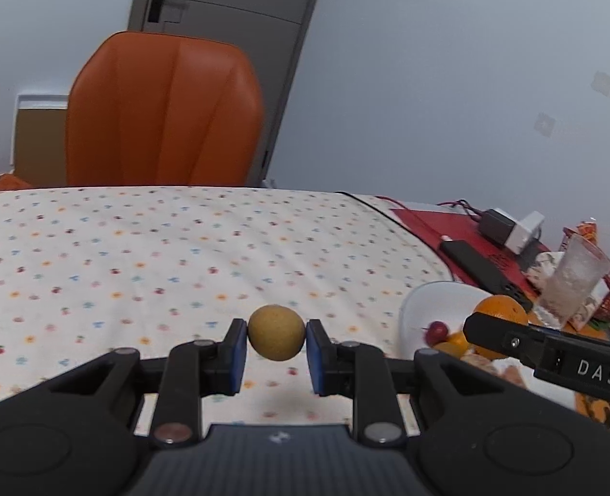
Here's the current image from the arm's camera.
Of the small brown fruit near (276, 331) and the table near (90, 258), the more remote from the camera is the table.
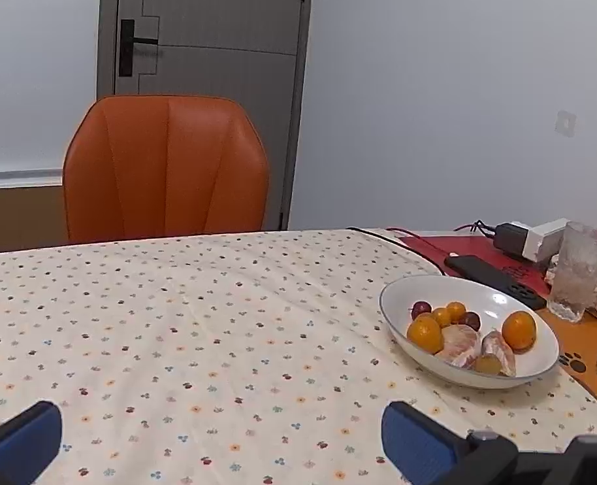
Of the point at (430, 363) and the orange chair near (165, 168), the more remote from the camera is the orange chair near (165, 168).
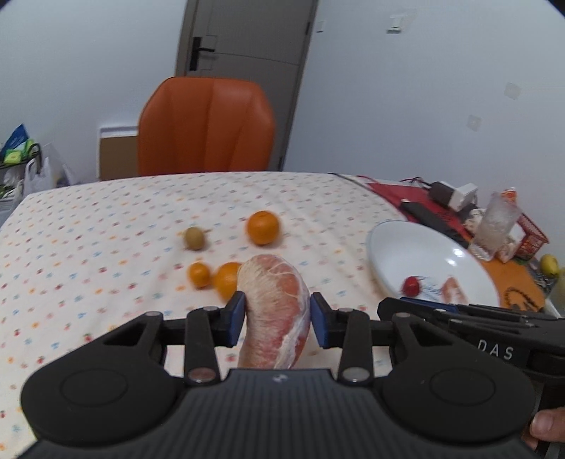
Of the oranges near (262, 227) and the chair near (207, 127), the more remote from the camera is the chair.
